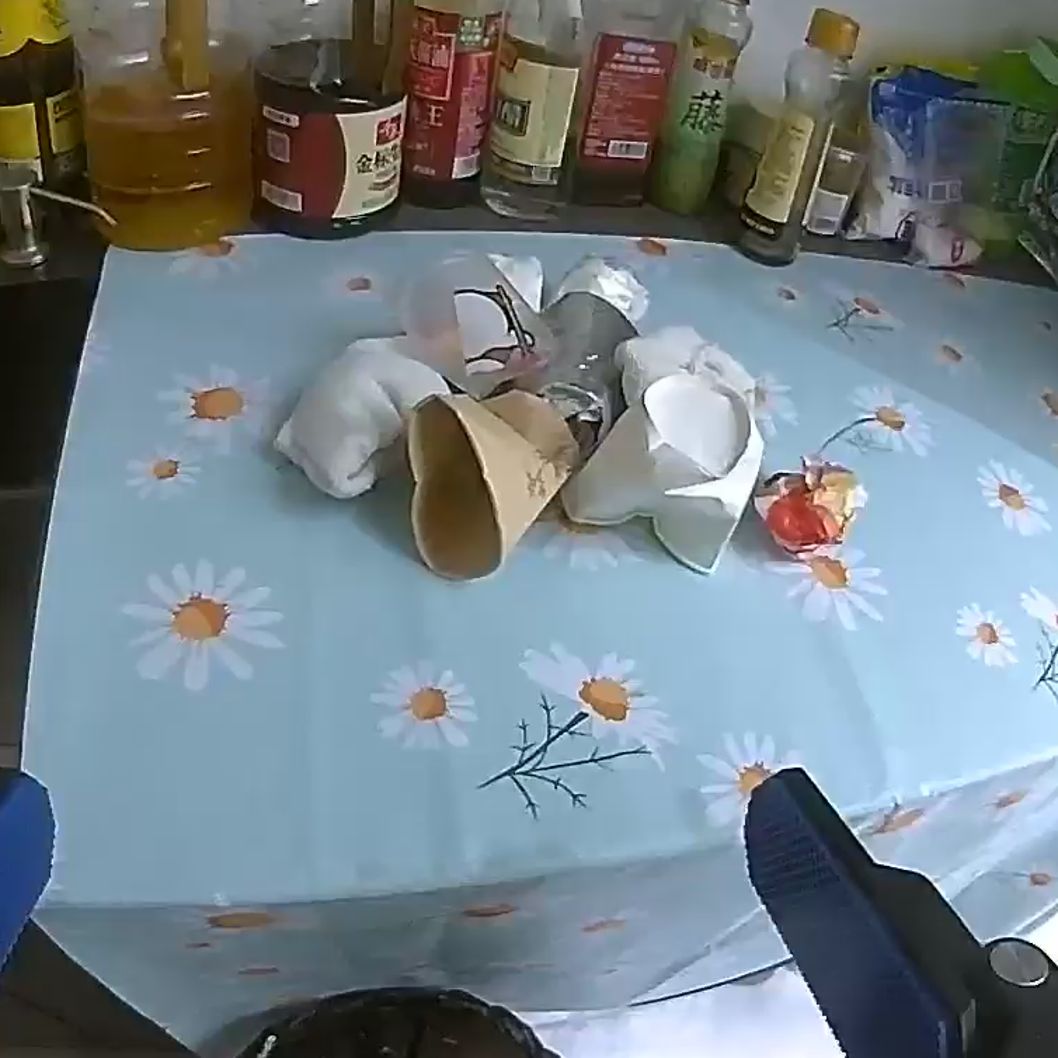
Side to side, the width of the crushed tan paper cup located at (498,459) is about 6.5 cm.
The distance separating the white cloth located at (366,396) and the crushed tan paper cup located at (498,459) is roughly 7.9 cm.
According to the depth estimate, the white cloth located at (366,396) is 39.6 cm from the camera.
